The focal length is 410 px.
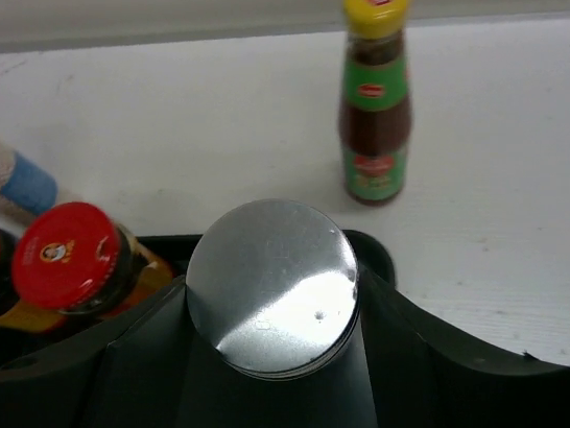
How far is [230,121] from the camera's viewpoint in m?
0.43

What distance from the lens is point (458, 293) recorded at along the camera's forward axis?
12.45 inches

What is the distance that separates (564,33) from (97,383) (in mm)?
495

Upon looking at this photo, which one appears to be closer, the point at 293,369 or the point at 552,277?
the point at 293,369

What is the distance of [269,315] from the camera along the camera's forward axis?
12.6 cm

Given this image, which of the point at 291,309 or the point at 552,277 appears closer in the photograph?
the point at 291,309

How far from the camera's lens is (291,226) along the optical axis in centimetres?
13.6

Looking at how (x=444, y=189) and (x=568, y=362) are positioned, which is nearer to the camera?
(x=568, y=362)

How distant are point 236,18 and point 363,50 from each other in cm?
33.7

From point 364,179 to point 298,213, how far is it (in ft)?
0.62

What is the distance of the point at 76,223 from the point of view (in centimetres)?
24.4

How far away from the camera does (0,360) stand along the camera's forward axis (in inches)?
13.66

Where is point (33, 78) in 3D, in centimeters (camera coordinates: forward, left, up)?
(52.1, 31.5, 16.9)

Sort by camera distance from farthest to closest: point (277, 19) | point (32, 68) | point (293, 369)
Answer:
point (32, 68)
point (277, 19)
point (293, 369)

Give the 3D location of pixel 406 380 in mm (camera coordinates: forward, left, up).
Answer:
(88, -27, -37)

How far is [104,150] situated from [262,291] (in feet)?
1.25

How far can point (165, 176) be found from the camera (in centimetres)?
41.7

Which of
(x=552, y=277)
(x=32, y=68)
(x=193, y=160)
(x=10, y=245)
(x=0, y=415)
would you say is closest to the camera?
(x=0, y=415)

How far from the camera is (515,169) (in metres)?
0.35

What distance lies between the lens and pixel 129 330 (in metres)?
0.09

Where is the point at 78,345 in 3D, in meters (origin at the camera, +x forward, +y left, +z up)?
(0.084, 0.043, -0.027)

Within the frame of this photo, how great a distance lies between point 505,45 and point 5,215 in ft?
1.61

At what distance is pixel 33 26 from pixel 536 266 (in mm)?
665
